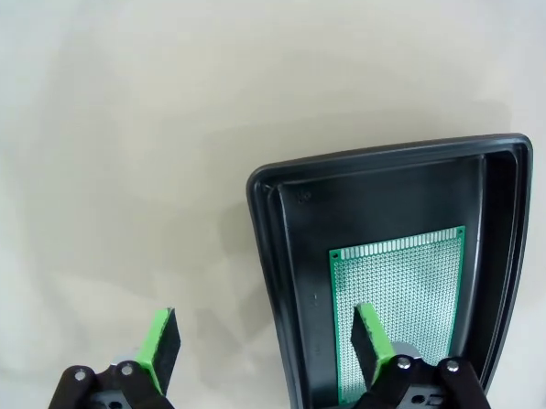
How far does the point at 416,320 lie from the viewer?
0.180 metres

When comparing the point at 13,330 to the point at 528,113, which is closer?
the point at 528,113

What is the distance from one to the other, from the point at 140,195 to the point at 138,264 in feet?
0.127

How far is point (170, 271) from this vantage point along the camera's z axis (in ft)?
0.543

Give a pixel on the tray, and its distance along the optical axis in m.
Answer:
(267,199), 0.126 m

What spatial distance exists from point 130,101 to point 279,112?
2.77 inches

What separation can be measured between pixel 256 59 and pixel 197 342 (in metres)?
0.157

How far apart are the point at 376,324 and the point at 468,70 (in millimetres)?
134

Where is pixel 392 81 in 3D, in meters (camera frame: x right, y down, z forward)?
(0.057, -0.058, 0.143)

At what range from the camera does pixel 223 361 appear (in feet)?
0.604

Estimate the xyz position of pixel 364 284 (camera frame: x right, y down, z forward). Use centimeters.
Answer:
(4.9, 4.3, 17.0)

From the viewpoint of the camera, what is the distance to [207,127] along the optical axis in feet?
0.479

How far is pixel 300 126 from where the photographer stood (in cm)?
14.7

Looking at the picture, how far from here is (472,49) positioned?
0.452ft

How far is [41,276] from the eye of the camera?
164 mm

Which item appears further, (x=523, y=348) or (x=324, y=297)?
(x=523, y=348)

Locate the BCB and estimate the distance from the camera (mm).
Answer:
[403,281], 171 mm

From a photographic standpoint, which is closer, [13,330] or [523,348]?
[13,330]

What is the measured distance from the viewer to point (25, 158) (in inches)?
5.68
